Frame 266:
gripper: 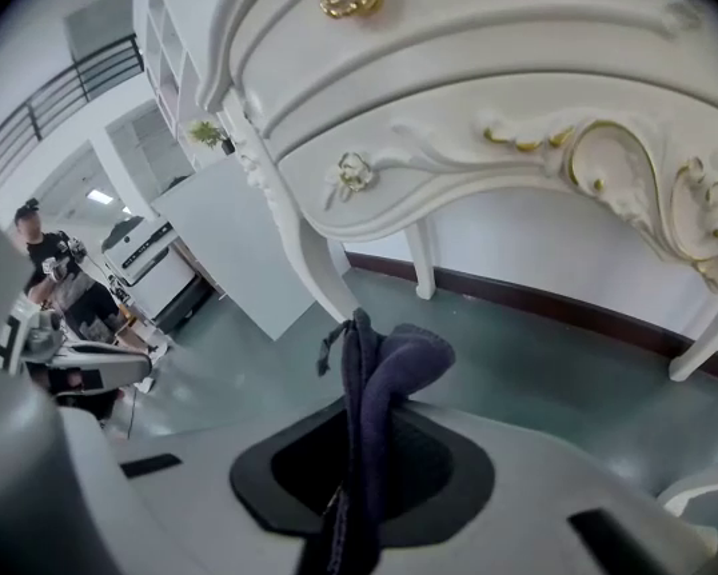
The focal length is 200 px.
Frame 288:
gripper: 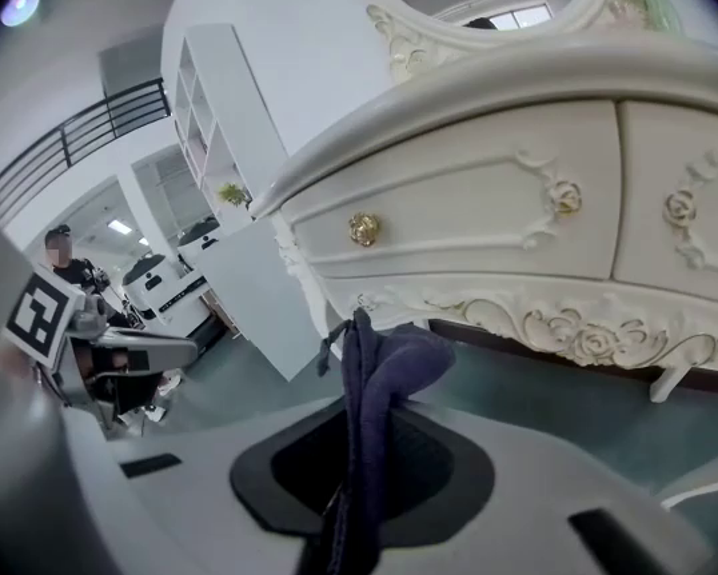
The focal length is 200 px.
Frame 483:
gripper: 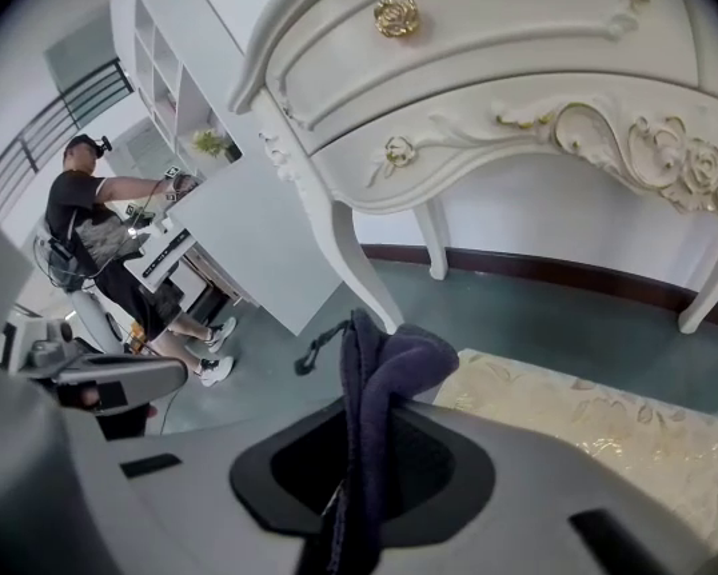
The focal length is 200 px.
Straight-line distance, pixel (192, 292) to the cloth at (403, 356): 226 centimeters.
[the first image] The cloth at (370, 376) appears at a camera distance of 10 centimeters.
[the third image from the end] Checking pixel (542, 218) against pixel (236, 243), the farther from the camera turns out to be pixel (236, 243).
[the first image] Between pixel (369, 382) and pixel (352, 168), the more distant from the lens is pixel (352, 168).
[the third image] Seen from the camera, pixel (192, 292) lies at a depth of 165 centimeters.
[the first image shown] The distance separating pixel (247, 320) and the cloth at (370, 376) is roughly 126 centimeters.
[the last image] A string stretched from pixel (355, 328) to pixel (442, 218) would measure 70 centimeters.
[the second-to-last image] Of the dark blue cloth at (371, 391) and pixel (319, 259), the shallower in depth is the dark blue cloth at (371, 391).
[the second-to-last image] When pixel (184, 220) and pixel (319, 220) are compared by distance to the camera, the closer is pixel (319, 220).
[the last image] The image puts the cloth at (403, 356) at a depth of 10 centimeters.
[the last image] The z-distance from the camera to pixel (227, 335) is 128 centimeters.
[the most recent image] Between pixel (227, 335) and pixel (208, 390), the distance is 41 centimeters.
